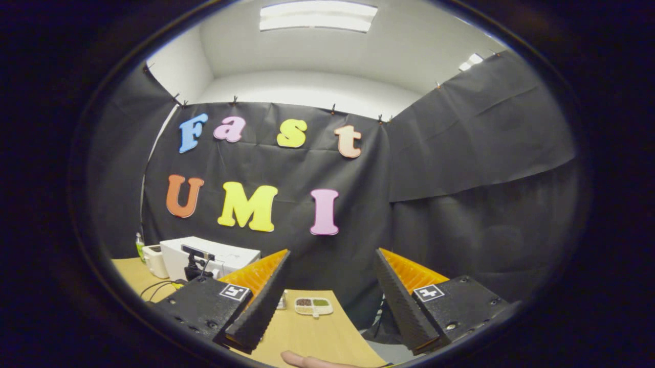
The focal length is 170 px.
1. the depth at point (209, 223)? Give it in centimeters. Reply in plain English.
In this image, the depth of point (209, 223) is roughly 75.9 centimeters.
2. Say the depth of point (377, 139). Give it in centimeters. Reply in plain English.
Point (377, 139) sits 114.7 centimeters from the camera.
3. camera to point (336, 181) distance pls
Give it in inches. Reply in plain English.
The camera sees point (336, 181) at a depth of 39.5 inches.
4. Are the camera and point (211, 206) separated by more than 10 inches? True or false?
true
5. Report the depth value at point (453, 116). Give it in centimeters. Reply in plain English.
The camera is separated from point (453, 116) by 57.1 centimeters.
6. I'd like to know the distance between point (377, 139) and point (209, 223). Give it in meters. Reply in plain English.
The Euclidean distance from point (377, 139) to point (209, 223) measures 1.310 meters.
